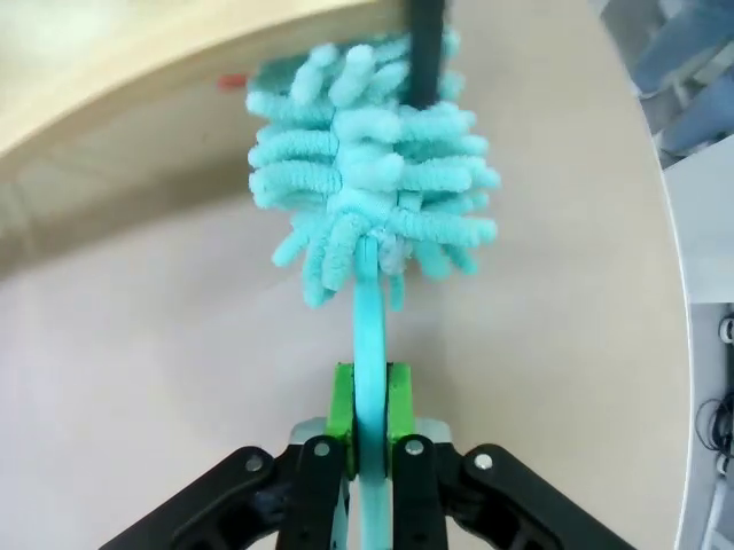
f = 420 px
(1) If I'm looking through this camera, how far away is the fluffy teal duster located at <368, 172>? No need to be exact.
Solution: Approximately 10 centimeters
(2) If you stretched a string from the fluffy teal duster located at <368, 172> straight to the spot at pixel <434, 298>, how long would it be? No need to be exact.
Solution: Approximately 15 centimeters
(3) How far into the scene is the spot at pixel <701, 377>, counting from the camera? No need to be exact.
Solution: Approximately 105 centimeters
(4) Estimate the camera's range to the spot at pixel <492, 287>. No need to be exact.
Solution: Approximately 24 centimeters
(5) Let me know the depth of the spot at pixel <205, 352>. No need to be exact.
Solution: Approximately 25 centimeters
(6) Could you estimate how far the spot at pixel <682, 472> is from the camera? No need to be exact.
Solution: Approximately 22 centimeters
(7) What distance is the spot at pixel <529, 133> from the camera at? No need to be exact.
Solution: Approximately 24 centimeters
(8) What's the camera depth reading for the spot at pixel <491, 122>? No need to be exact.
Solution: Approximately 24 centimeters
